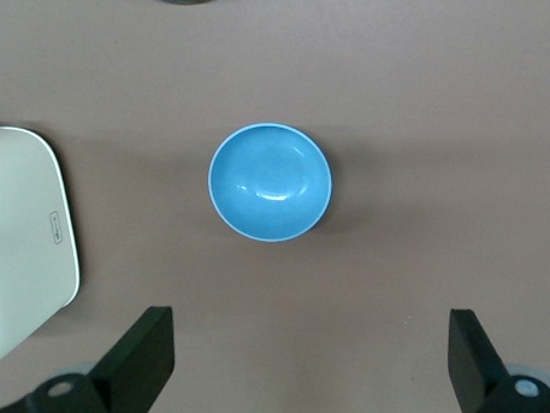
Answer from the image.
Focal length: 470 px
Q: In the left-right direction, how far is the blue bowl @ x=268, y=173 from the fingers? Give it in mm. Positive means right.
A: -79
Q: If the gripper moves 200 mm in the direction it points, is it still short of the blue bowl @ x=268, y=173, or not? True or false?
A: True
